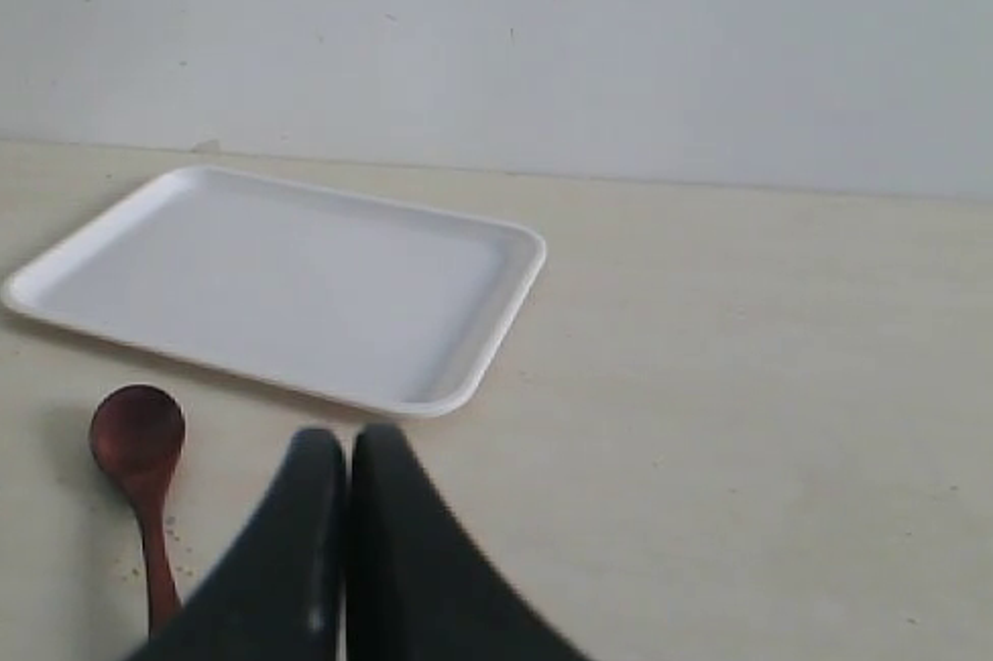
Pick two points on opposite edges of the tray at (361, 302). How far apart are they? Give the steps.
True size ≈ 25.7 cm
Opposite edges: (58, 244), (506, 331)
Apparent size = √((506 - 58)² + (331 - 244)²) = 456 px
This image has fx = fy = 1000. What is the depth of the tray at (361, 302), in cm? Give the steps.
Distance = focal length · true size / apparent size = 1000 · 25.7 / 456 = 56.4 cm
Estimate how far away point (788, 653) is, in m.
0.341
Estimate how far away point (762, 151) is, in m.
0.646
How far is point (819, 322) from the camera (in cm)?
51.9
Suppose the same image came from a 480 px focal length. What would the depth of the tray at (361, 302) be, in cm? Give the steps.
Distance = focal length · true size / apparent size = 480 · 25.7 / 456 = 27.1 cm
